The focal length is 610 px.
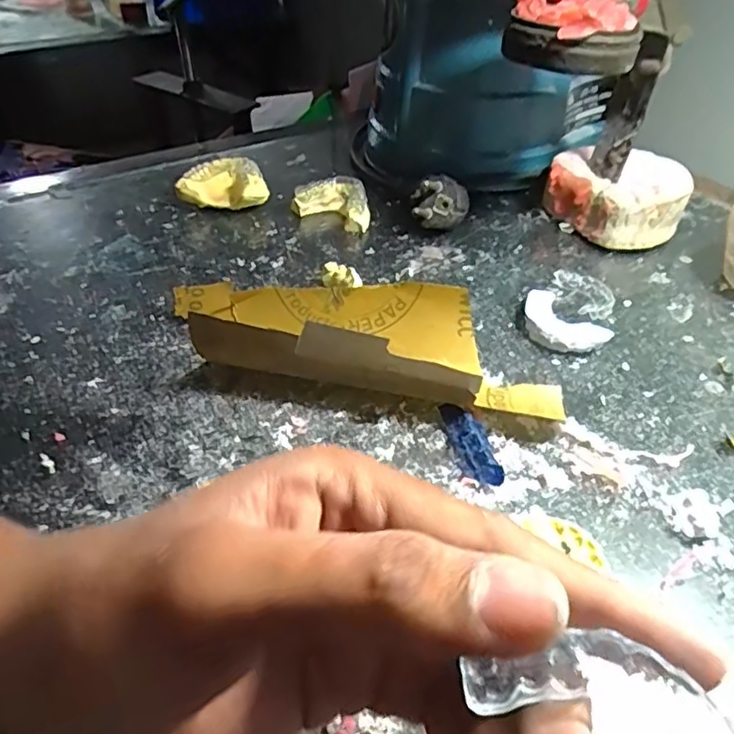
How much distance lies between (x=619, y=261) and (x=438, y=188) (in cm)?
13.2

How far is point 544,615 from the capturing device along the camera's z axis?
0.350 feet

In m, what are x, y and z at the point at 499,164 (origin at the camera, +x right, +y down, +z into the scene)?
(0.101, -0.155, 0.468)

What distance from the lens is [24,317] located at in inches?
13.99

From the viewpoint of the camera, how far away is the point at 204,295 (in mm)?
348

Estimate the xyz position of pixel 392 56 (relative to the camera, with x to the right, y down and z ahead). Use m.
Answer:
(0.019, -0.236, 0.465)

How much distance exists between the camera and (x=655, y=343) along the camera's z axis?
0.349 metres

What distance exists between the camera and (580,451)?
0.284 metres

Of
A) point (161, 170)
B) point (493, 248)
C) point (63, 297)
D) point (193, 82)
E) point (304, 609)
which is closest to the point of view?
point (304, 609)

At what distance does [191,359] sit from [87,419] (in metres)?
0.062

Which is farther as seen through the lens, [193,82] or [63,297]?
[193,82]

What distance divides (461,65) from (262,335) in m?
0.268

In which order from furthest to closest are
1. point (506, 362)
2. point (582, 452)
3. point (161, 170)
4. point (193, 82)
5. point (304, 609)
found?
point (193, 82)
point (161, 170)
point (506, 362)
point (582, 452)
point (304, 609)

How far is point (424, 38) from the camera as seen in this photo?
42.8cm

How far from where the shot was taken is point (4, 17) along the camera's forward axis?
1172mm

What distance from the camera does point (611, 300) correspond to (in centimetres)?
37.3

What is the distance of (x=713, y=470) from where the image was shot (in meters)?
0.281

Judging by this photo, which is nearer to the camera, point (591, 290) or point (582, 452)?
point (582, 452)

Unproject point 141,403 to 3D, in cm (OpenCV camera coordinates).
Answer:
(-11.3, 1.8, 30.5)

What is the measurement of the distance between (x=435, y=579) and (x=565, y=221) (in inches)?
15.13

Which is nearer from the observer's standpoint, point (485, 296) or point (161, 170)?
point (485, 296)

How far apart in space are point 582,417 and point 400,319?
107 millimetres

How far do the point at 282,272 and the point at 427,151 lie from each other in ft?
0.558
